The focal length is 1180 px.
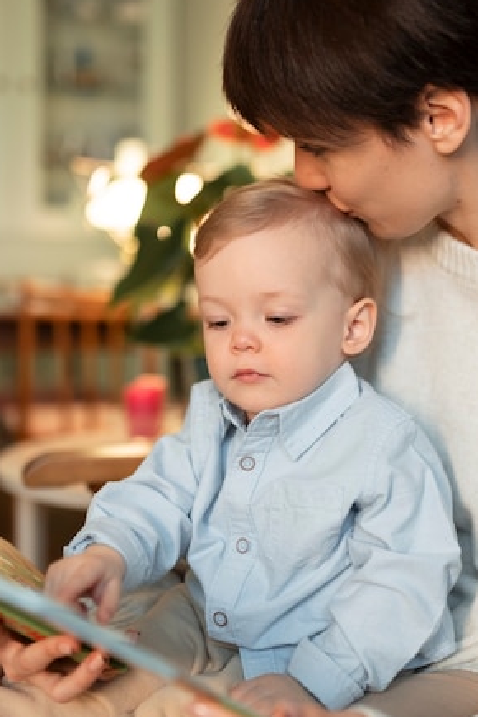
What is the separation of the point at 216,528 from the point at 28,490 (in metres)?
1.02

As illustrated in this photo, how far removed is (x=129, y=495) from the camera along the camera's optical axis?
47.8 inches

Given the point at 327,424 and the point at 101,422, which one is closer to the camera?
the point at 327,424

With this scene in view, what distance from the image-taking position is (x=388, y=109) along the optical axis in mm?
1012

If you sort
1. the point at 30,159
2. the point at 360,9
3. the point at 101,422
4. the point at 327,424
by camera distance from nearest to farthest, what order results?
1. the point at 360,9
2. the point at 327,424
3. the point at 101,422
4. the point at 30,159

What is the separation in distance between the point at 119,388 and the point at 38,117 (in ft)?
4.87

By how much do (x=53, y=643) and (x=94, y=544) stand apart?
5.2 inches

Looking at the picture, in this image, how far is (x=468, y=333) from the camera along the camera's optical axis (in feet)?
3.87

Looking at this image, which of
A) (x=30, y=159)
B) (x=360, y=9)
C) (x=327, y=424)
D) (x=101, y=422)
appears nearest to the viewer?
(x=360, y=9)

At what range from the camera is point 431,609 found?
1.03 meters

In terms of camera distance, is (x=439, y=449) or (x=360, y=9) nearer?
(x=360, y=9)

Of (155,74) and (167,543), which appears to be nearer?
(167,543)

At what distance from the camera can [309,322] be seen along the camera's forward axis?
1147 mm

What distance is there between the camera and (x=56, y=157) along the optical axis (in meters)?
4.94

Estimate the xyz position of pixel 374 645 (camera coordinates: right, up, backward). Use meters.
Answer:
(0.12, -0.25, -1.02)

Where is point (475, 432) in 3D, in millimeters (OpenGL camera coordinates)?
(234, -73, -1160)

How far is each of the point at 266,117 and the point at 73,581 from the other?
451 millimetres

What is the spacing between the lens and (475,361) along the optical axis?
3.84ft

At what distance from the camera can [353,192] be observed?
3.61 ft

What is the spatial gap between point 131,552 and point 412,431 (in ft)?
0.97

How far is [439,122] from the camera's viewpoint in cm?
104

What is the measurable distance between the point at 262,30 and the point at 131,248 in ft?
6.17

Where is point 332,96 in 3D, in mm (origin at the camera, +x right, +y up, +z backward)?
(80, 224, -1006)
